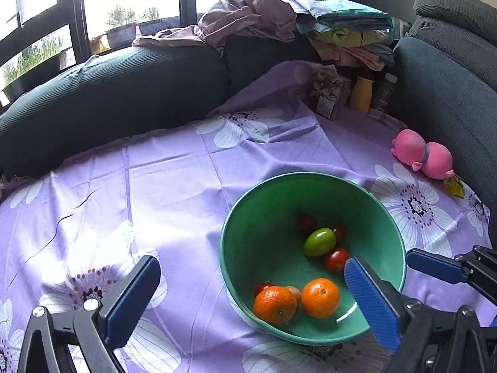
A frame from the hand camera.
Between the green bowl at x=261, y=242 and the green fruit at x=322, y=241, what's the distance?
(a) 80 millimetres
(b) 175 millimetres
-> (a) 80 millimetres
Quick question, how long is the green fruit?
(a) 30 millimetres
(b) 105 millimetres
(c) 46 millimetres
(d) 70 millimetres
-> (c) 46 millimetres
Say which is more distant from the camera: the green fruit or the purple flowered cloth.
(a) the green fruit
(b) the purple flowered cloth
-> (b) the purple flowered cloth
